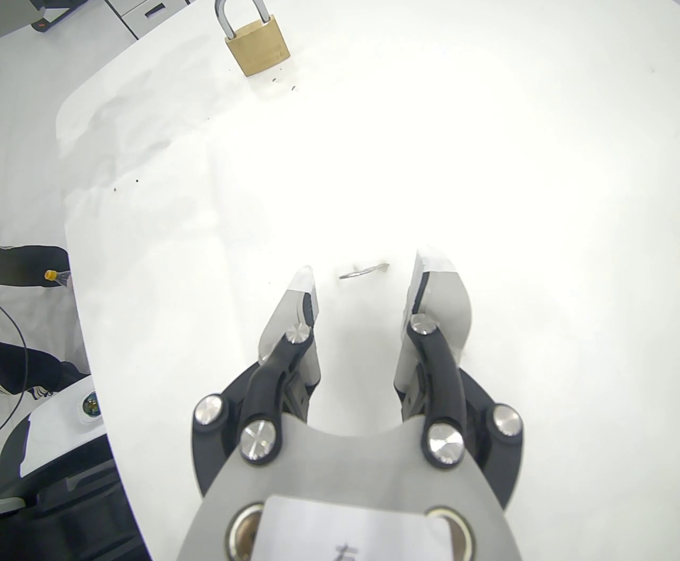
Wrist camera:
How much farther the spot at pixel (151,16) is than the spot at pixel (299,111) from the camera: 46.9 inches.
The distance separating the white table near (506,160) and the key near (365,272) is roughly 4.5 inches.
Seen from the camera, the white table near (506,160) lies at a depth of 6.1 inches.
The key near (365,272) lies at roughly 6.1 inches from the camera.
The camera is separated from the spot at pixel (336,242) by 6.5 inches.
